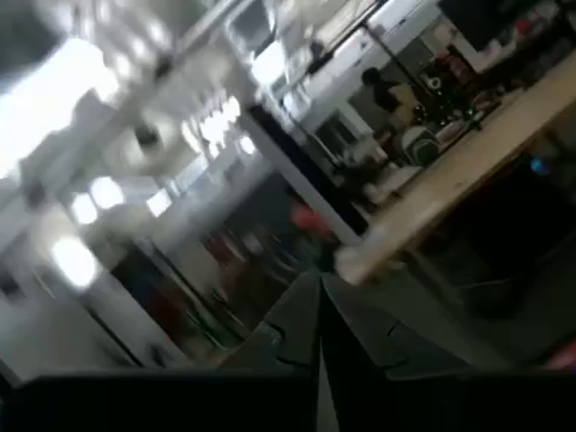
[request] Which of these two is further from the camera: the surface at [17, 96], the surface at [275, 34]? Reply in plain English.
[reply] Comparing the surface at [17, 96] with the surface at [275, 34], the object at greater depth is the surface at [275, 34].
[request] which one is more distant the surface at [70, 47] or the surface at [69, 237]
Reply in plain English.
[reply] Comparing how far the surface at [70, 47] and the surface at [69, 237] are from the camera, the farther is the surface at [69, 237].
[request] What's the camera depth reading for the surface at [94, 120] in m? Reply in plain English.
[reply] Seen from the camera, the surface at [94, 120] lies at a depth of 2.79 meters.
[request] Any idea how far the surface at [69, 237] is from the surface at [275, 34] in m? Reply in plain English.
[reply] A straight line from the surface at [69, 237] to the surface at [275, 34] would be 2.93 meters long.
[request] Please tell me the depth of the surface at [57, 234] as seen from the camera. Measure in m. Reply in plain English.
[reply] The surface at [57, 234] sits 3.70 meters from the camera.
[request] How far are the surface at [306, 36] and the surface at [57, 234] from each other in m? Reply in plain English.
[reply] The straight-line distance between the surface at [306, 36] and the surface at [57, 234] is 3.22 meters.
[request] If I'm looking through this camera, how far away is the surface at [306, 36] in m? Reply in plain English.
[reply] In camera coordinates, the surface at [306, 36] has a depth of 4.12 meters.
